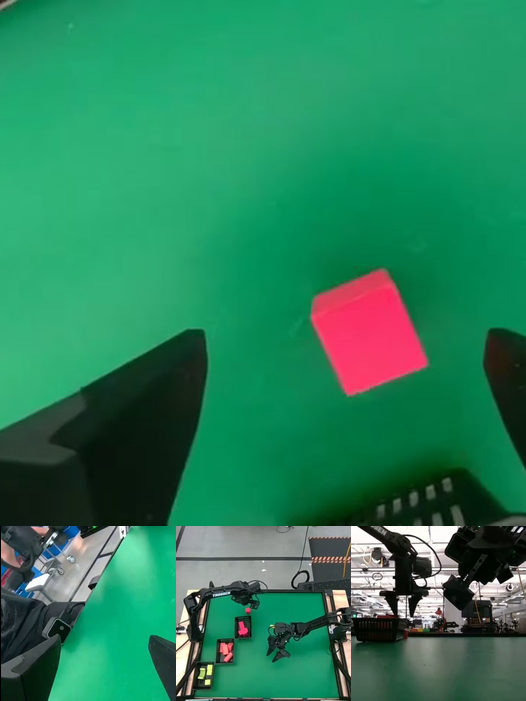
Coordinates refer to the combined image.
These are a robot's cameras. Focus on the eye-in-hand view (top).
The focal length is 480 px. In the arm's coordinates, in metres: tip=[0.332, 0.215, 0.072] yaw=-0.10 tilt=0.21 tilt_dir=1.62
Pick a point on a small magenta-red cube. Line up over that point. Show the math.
Small magenta-red cube: pixel (369, 332)
Where the gripper would land: (339, 306)
Gap right in the image ≈ 0.010 m
Gap up in the image ≈ -0.008 m
Image right, in the arm's axes = (cos(yaw), sin(yaw)) = (cos(-0.10), sin(-0.10)) = (0.995, -0.100)
Image up, in the arm's axes = (-sin(yaw), cos(yaw)) = (0.100, 0.995)
Move = gap right × image right + gap up × image up = 0.010 × (0.995, -0.100) + (-0.008) × (0.100, 0.995) = (0.009, -0.009) m
New position = tip + move = (0.332, 0.215) + (0.009, -0.009) = (0.341, 0.206) m
Distance to move = √(0.009² + (-0.009)²) = 0.013 m
Lined up before the move (within 0.02 m)? 0.013 < 0.02, so yes
